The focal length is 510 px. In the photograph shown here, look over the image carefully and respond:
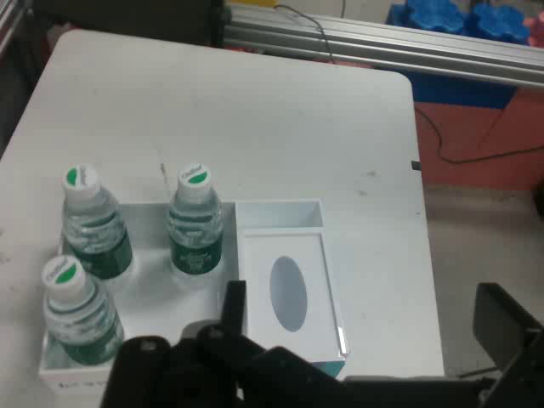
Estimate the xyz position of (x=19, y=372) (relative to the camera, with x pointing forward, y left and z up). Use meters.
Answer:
(0.545, 0.265, -0.178)

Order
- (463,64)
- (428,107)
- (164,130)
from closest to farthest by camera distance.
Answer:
1. (164,130)
2. (463,64)
3. (428,107)

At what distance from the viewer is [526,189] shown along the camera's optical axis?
5.670ft

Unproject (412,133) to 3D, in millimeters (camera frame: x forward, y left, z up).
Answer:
(809, -220, 111)

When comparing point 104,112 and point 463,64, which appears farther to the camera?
point 463,64

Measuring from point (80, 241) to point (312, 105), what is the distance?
1.447 feet

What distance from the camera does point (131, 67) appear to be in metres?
0.82

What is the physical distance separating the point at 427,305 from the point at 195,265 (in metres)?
0.29

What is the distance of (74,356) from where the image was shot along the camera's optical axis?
498 mm

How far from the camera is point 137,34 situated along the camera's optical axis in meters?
0.92

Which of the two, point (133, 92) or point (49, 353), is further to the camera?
point (133, 92)

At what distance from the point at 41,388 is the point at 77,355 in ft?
0.28

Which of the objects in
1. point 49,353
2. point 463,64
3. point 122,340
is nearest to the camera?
point 49,353

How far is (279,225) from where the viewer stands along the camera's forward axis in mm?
640

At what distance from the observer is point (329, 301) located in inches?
21.68

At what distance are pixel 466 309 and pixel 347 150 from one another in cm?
93.5

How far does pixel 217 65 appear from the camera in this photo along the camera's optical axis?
84.4 cm

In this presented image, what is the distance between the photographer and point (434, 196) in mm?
1713

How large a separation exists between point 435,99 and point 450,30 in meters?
0.18

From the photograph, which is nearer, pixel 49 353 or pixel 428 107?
pixel 49 353

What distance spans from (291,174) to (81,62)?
1.254 ft

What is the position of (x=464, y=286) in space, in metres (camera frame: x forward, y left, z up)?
(1.537, -0.569, -0.248)

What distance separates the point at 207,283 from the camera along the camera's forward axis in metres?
0.62
